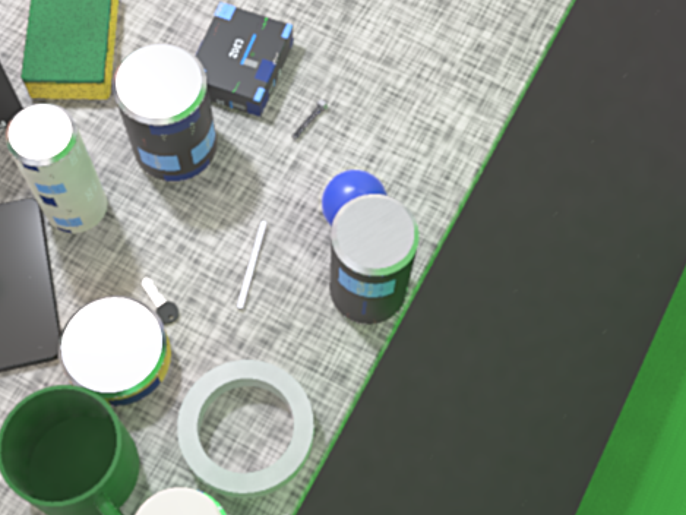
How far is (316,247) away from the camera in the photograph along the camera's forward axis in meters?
0.929

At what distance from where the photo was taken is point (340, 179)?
89.7 cm

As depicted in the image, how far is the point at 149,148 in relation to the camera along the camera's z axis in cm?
89.1

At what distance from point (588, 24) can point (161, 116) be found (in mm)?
1354

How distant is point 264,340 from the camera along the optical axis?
2.940ft

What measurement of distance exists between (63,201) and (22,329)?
0.371 ft

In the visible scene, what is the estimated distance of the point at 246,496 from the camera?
84.1 cm

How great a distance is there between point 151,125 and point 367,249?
20.3 cm

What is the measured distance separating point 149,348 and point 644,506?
64.2 centimetres

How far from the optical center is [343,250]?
796mm

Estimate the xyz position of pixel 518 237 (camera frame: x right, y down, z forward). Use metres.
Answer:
(0.302, -0.034, 1.846)

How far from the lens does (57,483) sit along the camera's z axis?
0.844 m

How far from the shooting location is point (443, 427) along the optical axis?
1717mm

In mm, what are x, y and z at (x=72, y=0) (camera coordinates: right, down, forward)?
(-243, -230, 977)

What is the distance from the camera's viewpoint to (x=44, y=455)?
85.2 cm

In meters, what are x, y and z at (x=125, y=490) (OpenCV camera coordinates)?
(-0.166, 0.178, 0.823)
